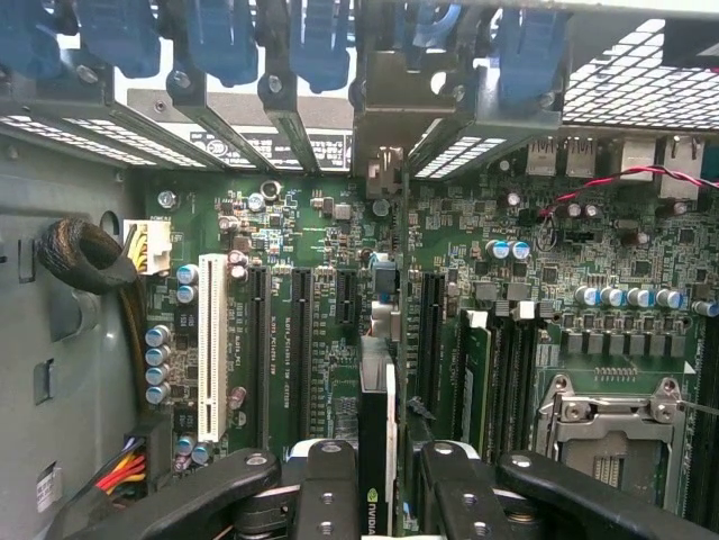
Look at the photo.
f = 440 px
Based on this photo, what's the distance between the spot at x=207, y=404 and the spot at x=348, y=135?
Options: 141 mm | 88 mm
141 mm
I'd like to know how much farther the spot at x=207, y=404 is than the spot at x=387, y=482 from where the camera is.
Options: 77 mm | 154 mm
77 mm
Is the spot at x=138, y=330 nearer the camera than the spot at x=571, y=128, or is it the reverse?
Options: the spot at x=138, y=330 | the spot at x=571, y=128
the spot at x=571, y=128
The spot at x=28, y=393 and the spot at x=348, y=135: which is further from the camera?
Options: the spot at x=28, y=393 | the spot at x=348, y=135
the spot at x=348, y=135
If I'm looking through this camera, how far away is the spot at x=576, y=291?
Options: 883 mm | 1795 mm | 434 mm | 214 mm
214 mm
